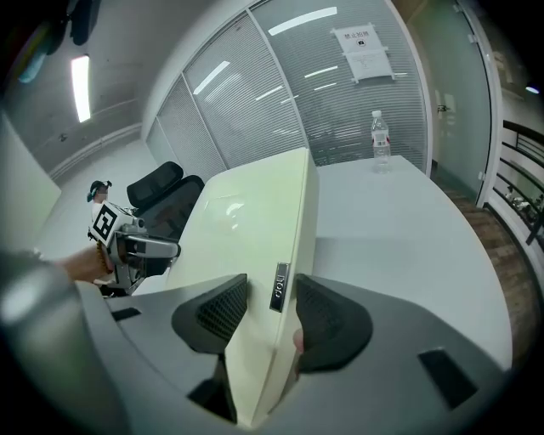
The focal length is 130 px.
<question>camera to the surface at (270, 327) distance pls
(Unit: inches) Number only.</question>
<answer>3.8</answer>
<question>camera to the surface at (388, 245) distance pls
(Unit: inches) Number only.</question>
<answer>7.6</answer>
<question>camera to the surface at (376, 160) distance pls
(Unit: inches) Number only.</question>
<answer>14.8</answer>
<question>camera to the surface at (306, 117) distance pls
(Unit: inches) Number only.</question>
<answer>36.4</answer>
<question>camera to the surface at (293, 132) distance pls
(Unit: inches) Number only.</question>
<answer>40.9</answer>
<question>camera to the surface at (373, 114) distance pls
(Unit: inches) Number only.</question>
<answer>11.5</answer>
